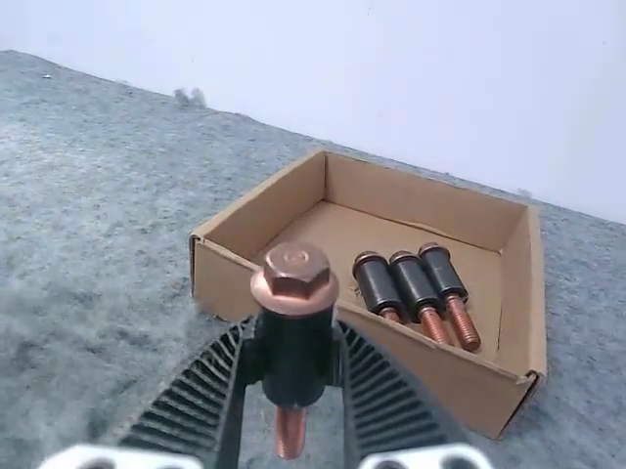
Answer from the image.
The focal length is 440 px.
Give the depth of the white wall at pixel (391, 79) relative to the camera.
52.5cm
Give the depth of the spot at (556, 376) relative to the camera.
28.1cm
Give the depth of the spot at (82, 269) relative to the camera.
28.5cm
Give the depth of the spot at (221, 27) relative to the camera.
57.2cm
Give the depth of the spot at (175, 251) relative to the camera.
31.5cm
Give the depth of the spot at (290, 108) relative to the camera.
59.3cm
